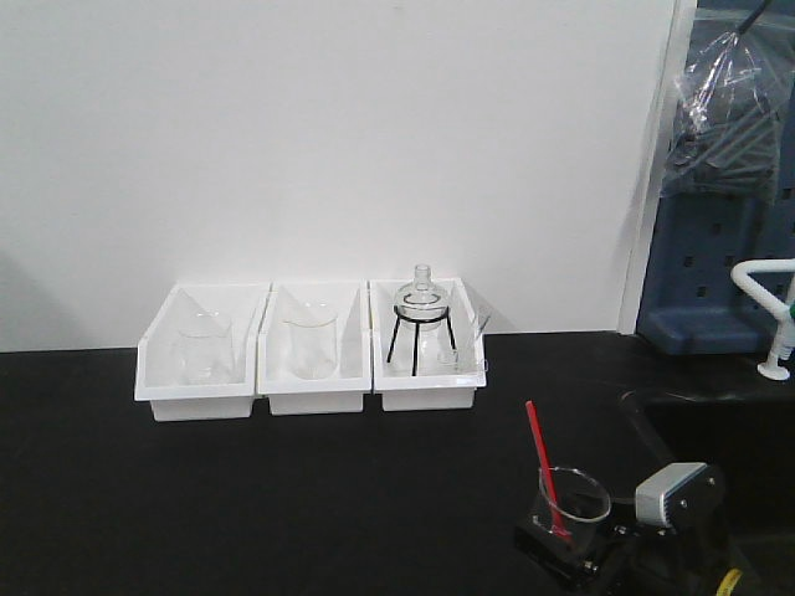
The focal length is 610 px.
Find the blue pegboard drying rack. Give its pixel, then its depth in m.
(693, 304), 1.054 m
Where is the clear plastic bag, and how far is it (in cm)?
(727, 130), 88.0 cm
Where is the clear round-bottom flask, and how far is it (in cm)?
(420, 306), 89.8 cm
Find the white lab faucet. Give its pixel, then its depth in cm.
(773, 369), 94.8 cm
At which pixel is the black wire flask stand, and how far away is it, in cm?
(415, 338), 103.8 cm
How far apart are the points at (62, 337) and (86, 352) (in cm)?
4.4
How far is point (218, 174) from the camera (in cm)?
93.0
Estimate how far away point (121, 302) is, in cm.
101.0
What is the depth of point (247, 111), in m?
0.900
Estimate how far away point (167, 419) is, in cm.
85.4
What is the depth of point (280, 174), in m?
0.937
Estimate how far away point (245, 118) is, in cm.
90.3
